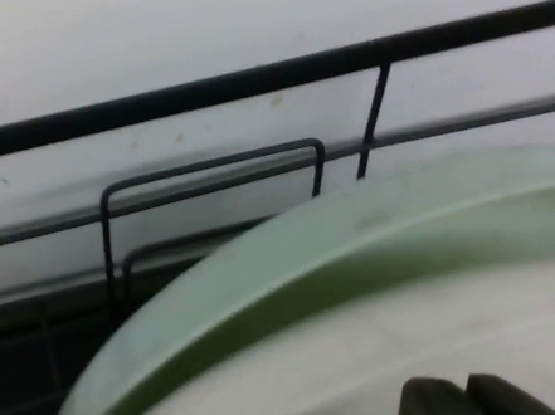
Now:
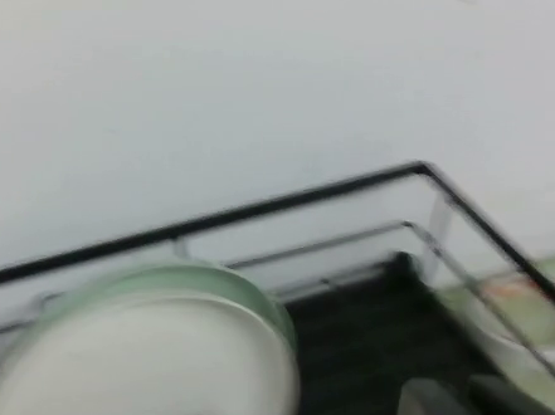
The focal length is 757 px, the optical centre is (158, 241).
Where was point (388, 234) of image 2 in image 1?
out of view
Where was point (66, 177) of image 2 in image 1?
out of view
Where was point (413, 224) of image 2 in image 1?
out of view
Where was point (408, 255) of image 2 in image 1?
out of view
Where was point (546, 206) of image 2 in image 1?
out of view
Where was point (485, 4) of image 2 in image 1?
out of view
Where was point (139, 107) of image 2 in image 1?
out of view
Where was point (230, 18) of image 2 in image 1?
out of view
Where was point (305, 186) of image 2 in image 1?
out of view
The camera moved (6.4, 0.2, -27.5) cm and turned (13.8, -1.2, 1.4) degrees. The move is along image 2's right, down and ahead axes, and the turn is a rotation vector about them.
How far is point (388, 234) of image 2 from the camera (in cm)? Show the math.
In image 1: out of view, so can't triangulate
Estimated depth ≈ 65.0 cm
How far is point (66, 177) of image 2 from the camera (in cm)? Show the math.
In image 1: out of view, so can't triangulate
Estimated depth ≈ 51.5 cm
